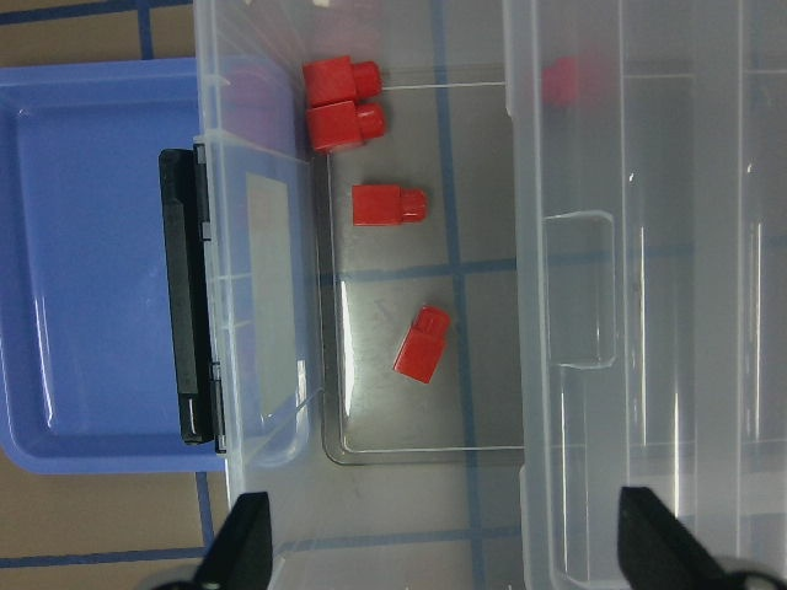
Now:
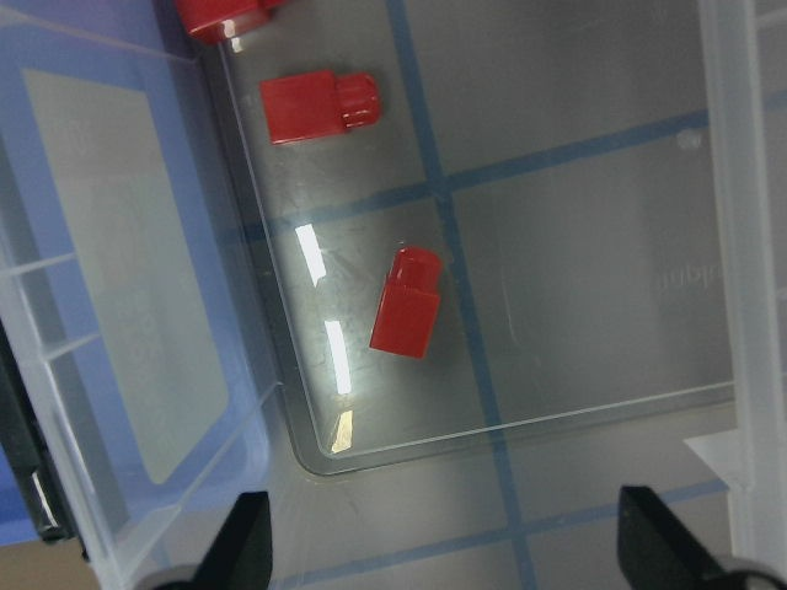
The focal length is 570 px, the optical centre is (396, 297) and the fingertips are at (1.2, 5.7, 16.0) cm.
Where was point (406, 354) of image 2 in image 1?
[418, 379]
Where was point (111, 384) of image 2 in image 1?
[253, 351]
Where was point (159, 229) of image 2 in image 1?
[282, 268]
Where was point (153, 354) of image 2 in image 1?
[270, 342]
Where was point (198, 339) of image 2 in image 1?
[289, 341]
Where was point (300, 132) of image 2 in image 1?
[372, 220]
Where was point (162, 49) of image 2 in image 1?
[295, 156]
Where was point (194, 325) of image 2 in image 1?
[288, 331]
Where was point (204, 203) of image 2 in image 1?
[302, 255]
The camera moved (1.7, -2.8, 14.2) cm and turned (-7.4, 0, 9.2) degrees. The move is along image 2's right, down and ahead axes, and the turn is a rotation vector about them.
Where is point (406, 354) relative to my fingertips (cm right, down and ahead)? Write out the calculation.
Match in image 1: (418, 379)
Lens distortion: small
With the camera's turn undone = (418, 379) rotated by (7.4, 0, -9.2) degrees = (425, 301)
Parallax in y = 301 − 354 = -53 px
Pixels from centre = 301 − 297 = 4 px
Depth = (focal length × move down − pixels from centre × move ahead) ÷ parallax = (570 × (-2.8) − 4 × 14.2) ÷ (-53) = (-1596 − 56.8) ÷ (-53) = -1652.8 ÷ (-53) = 31.2 cm
Right of the camera = (x − centre x) × depth ÷ focal length = (406 − 396) × 31.2 ÷ 570 = 0.5 cm
Down from the camera = (y − centre y) × depth ÷ focal length = (354 − 297) × 31.2 ÷ 570 = 3.1 cm
Offset = (right, down, depth) − fingertips = (0.5, 3.1, 31.2) − (1.2, 5.7, 16.0) = (-0.7, -2.6, 15.2) cm
Between the fingers? no
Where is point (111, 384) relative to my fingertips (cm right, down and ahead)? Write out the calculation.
Match in image 1: (253, 351)
Lens distortion: small
With the camera's turn undone = (253, 351) rotated by (7.4, 0, -9.2) degrees = (258, 300)
Parallax in x = 258 − 111 = 147 px
Pixels from centre = 258 − 396 = -138 px
Depth = (focal length × move right − pixels from centre × move ahead) ÷ parallax = (570 × 1.7 − (-138) × 14.2) ÷ 147 = (969 − (-1959.6)) ÷ 147 = 2928.6 ÷ 147 = 19.9 cm
Right of the camera = (x − centre x) × depth ÷ focal length = (111 − 396) × 19.9 ÷ 570 = -9.9 cm
Down from the camera = (y − centre y) × depth ÷ focal length = (384 − 297) × 19.9 ÷ 570 = 3.0 cm
Offset = (right, down, depth) − fingertips = (-9.9, 3.0, 19.9) − (1.2, 5.7, 16.0) = (-11.1, -2.7, 3.9) cm
Between the fingers? no
